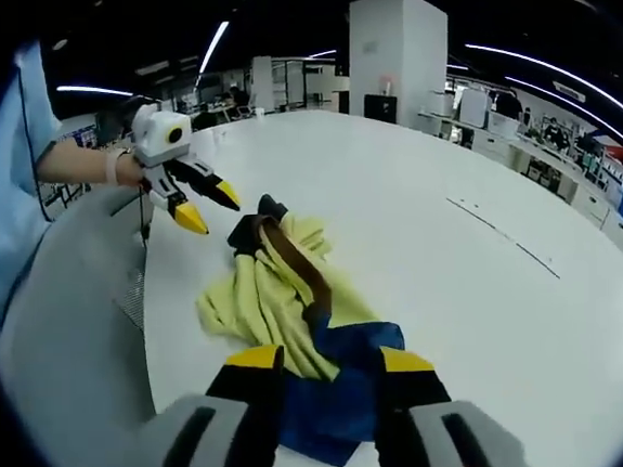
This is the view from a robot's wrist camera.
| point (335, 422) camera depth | 12 centimeters |
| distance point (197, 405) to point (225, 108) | 518 centimeters |
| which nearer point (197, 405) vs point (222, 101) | Point (197, 405) |
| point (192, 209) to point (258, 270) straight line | 11 centimeters |
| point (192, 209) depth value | 24 centimeters |
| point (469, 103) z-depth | 156 centimeters |
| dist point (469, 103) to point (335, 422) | 252 centimeters |
